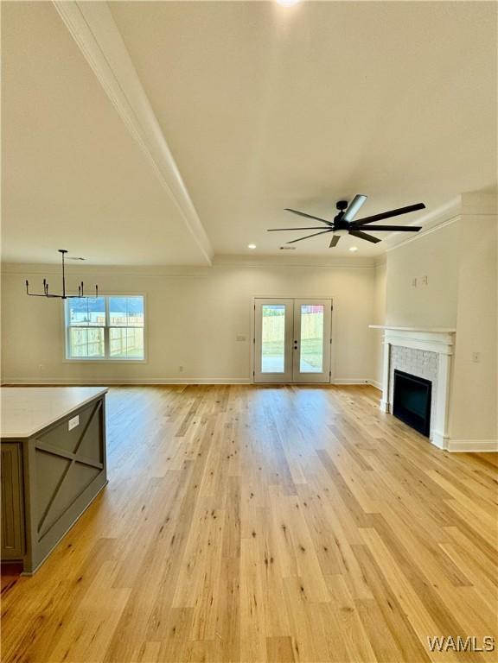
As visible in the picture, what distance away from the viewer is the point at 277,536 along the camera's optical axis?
2014 mm

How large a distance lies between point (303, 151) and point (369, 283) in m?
5.00

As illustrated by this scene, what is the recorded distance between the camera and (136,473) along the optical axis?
2.87 meters

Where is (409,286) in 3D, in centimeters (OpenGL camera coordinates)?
(256, 72, -450)

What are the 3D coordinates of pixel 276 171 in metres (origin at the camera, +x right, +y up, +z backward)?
(0.27, 1.60, -2.81)

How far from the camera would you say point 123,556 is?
1.85 metres

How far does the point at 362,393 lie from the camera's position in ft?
20.1

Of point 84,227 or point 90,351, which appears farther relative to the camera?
point 90,351

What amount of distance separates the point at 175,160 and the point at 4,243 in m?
4.09

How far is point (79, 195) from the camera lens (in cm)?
289

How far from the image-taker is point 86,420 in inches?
93.3

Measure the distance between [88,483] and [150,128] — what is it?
2.85 meters

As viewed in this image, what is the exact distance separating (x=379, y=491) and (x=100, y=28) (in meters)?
3.63

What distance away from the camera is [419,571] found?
1.74m

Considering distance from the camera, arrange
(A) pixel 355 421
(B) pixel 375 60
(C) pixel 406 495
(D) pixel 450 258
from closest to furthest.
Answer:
1. (B) pixel 375 60
2. (C) pixel 406 495
3. (D) pixel 450 258
4. (A) pixel 355 421

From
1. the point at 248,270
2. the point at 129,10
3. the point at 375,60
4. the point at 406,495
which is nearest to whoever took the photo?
the point at 129,10

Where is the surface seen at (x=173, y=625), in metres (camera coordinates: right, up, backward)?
(-0.38, -1.48, -1.42)

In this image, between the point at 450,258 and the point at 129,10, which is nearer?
the point at 129,10

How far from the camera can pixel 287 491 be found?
2.55m

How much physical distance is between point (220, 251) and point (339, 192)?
11.6 ft

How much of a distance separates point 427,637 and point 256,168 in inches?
137

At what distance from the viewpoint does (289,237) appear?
5078mm

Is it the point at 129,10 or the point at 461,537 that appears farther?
the point at 461,537
